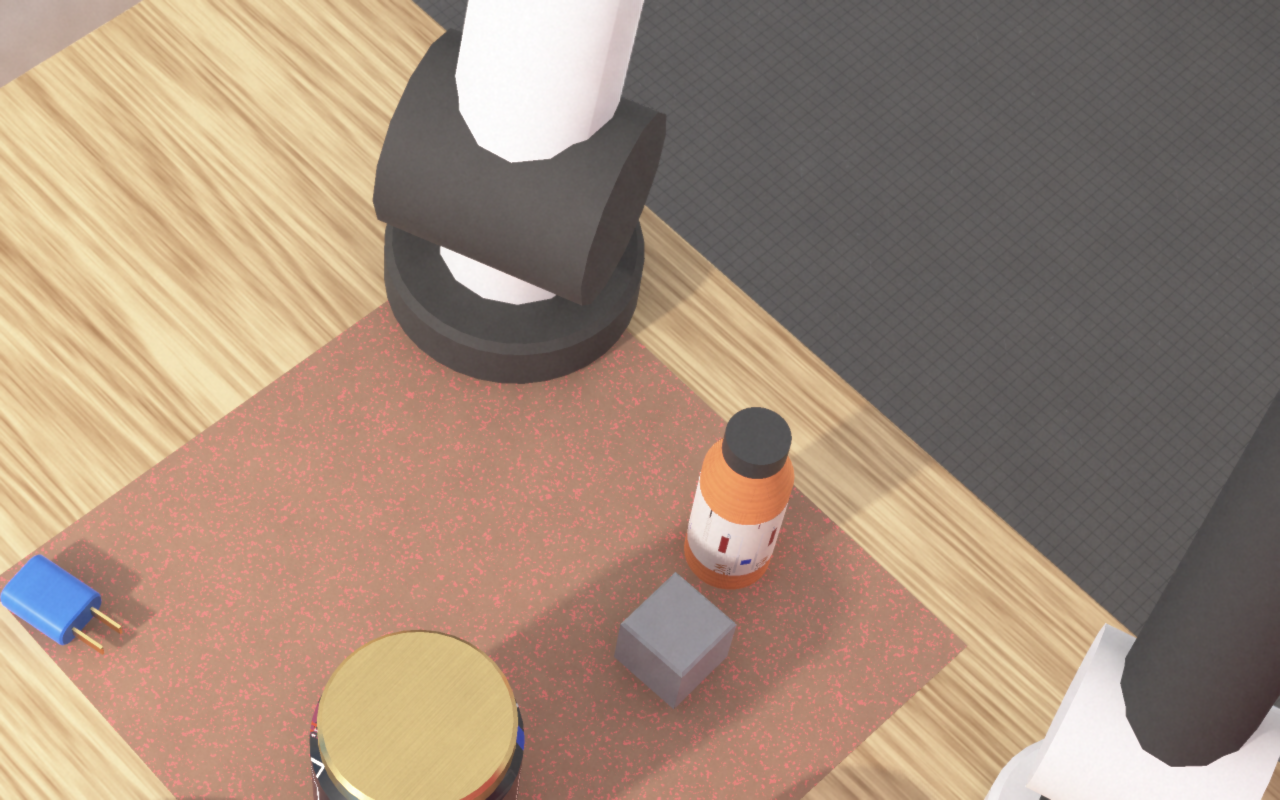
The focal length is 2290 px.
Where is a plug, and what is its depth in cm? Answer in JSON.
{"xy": [54, 602], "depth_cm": 105.1}
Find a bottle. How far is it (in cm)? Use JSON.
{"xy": [740, 500], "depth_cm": 103.6}
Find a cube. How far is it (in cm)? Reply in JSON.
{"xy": [674, 640], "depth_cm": 104.7}
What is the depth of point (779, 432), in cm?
102.4
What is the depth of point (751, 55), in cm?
233.1
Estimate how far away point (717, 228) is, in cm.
221.4
